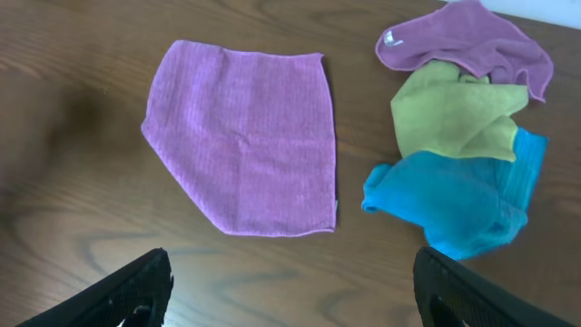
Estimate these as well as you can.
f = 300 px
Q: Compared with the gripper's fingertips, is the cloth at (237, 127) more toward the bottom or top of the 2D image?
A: Top.
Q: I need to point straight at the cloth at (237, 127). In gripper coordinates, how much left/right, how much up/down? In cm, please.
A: 8.0 centimeters left, 6.8 centimeters down.
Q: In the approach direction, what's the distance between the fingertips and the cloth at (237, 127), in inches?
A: 14.2 inches.
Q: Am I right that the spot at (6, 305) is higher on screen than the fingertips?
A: No.
